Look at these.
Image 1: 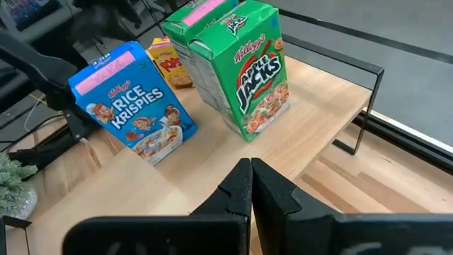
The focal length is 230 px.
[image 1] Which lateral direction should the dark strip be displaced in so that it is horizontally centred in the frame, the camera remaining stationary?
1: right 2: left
2
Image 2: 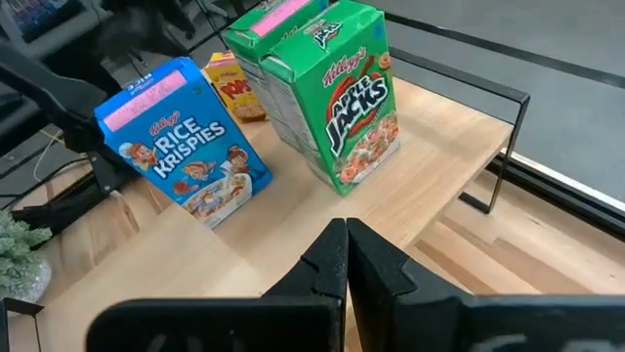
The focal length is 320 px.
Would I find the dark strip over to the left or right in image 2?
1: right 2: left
1
